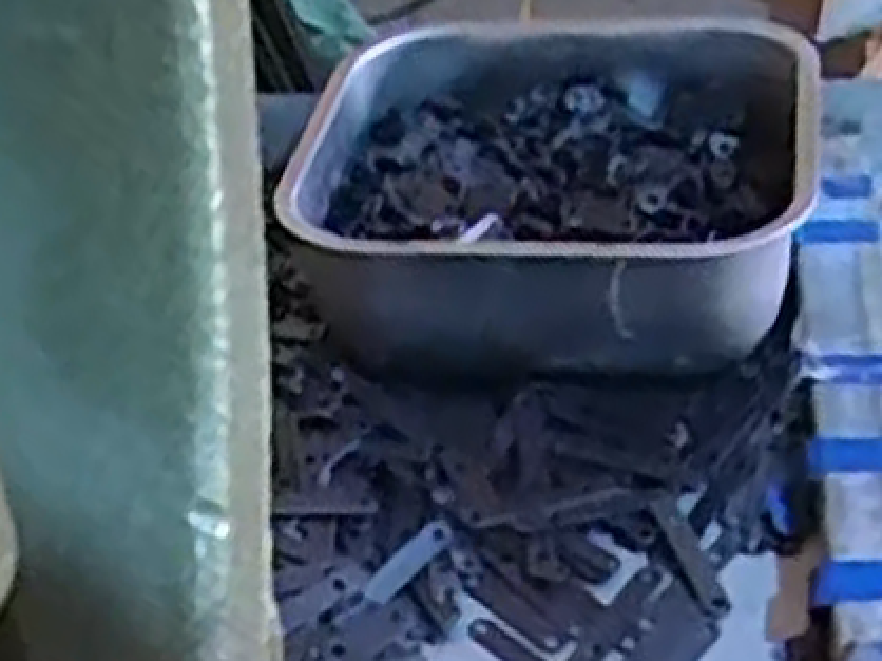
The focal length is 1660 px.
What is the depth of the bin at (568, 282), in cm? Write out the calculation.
Edges: (271, 197), (814, 197)
True size ≈ 20.1 cm
Size in pixels = 814 - 271 = 543 px
Distance = focal length × true size / size in pixels = 1660 × 20.1 / 543 = 61.4 cm
